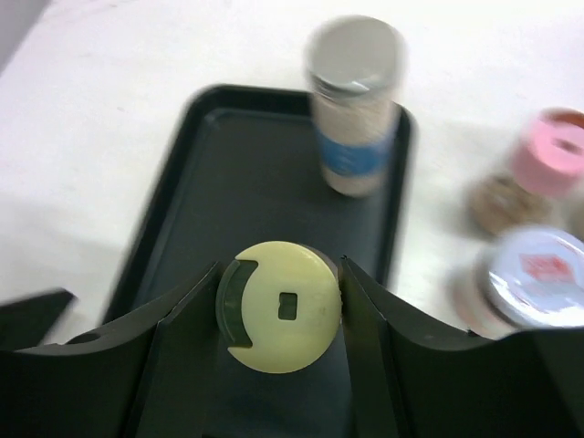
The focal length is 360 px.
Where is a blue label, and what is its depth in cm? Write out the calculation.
Position in the image: (363, 160)
Opposite edges: (321, 152), (389, 154)
Apparent span = sqrt((389 - 321)^2 + (154 - 152)^2) = 68 px
Physical span ≈ 5.7 cm
Depth = focal length * physical span / apparent span = 360 * 5.7 / 68 = 30.2 cm
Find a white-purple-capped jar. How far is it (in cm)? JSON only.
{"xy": [353, 52], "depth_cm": 21.6}
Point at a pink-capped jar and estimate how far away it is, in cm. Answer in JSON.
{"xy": [522, 195], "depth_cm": 25.3}
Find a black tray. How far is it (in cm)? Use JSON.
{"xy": [242, 184], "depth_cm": 36.7}
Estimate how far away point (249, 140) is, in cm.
38.5
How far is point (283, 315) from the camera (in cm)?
12.6
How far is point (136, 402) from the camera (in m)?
0.07
